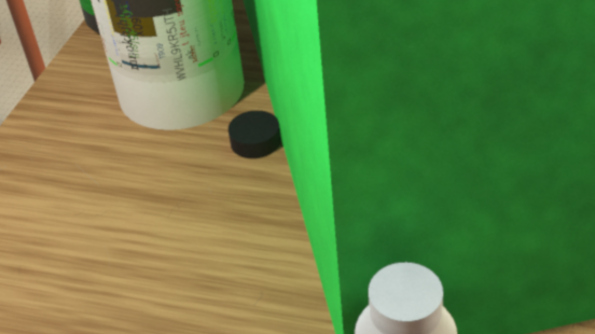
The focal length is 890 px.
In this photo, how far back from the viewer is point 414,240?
387mm

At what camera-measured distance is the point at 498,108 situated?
1.129 ft

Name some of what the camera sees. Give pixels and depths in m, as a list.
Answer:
- cap (254, 134): 0.562 m

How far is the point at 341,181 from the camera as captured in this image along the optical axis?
1.162ft

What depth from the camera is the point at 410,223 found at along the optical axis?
37.9 cm

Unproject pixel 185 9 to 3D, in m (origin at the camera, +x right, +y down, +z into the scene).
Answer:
(-0.067, -0.095, 0.534)

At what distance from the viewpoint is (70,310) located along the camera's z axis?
0.488 metres

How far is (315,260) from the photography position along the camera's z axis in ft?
1.631

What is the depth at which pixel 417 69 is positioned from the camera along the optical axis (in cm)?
32.4

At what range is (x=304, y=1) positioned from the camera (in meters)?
0.326
